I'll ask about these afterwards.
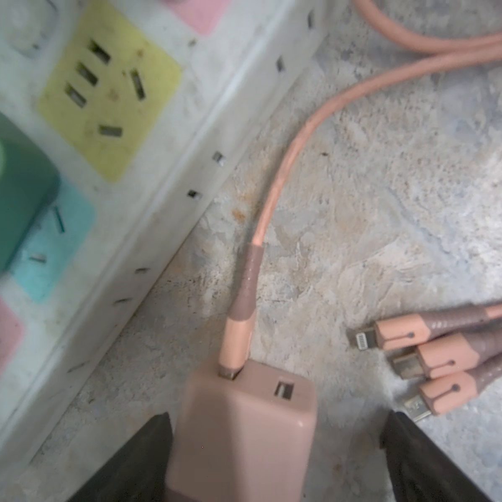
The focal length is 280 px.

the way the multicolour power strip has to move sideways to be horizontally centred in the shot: right.
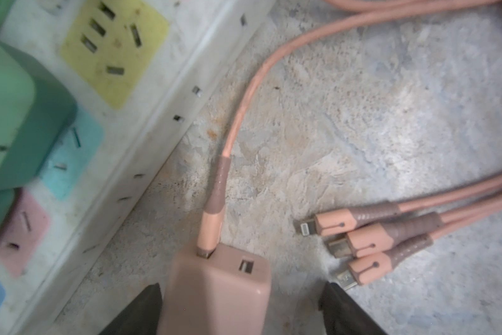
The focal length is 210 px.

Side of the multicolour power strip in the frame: left.
